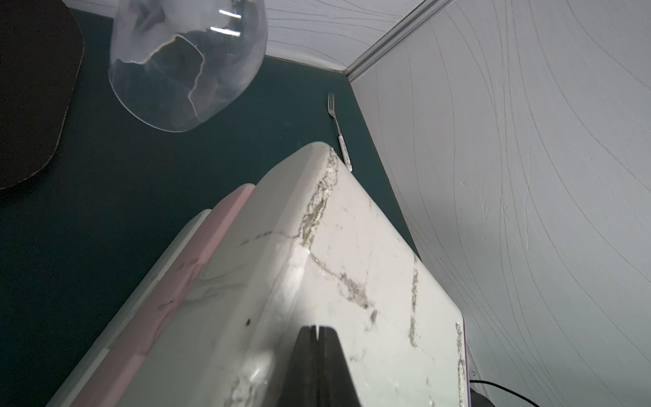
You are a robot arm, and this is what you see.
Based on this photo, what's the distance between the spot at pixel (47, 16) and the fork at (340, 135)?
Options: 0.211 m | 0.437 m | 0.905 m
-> 0.437 m
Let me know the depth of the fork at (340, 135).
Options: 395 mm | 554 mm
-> 554 mm
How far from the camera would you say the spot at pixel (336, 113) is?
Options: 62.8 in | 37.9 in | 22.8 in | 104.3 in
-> 22.8 in
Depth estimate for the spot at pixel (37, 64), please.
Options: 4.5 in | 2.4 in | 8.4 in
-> 8.4 in
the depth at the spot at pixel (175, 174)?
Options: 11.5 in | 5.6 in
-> 11.5 in
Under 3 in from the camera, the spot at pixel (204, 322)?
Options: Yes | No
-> No
